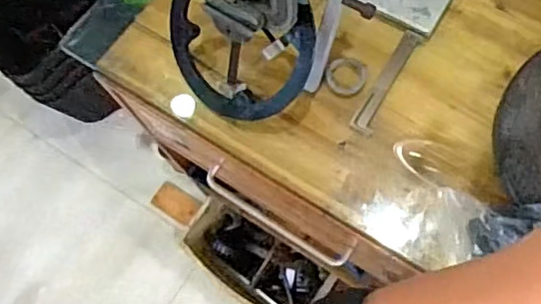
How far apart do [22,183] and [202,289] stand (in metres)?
0.51

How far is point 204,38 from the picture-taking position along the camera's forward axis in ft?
2.23

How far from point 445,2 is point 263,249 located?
0.71 m

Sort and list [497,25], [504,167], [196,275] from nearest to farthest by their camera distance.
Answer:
1. [504,167]
2. [497,25]
3. [196,275]

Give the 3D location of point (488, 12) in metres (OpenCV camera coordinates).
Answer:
(0.258, -0.164, 0.671)

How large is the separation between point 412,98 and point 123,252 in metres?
1.02

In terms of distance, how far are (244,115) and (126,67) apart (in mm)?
165

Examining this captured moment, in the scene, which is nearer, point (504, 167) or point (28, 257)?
point (504, 167)

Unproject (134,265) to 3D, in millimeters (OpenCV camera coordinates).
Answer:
(-305, 255, 1489)

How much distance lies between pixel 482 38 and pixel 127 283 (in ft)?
3.56

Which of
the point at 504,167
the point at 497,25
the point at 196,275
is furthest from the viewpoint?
the point at 196,275

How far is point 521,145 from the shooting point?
58.0 cm

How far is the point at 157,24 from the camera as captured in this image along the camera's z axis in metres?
0.73

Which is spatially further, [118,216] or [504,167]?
[118,216]

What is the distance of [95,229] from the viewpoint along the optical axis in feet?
4.95

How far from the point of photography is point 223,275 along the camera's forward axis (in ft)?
4.14

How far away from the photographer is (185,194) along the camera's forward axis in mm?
1524

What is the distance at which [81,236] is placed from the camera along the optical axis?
4.977 feet

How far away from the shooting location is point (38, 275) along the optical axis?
1518mm

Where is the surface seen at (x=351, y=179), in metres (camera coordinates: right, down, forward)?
(0.086, 0.028, 0.627)

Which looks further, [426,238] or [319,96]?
[319,96]

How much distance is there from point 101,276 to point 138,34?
901 mm

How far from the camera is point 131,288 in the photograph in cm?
147.6
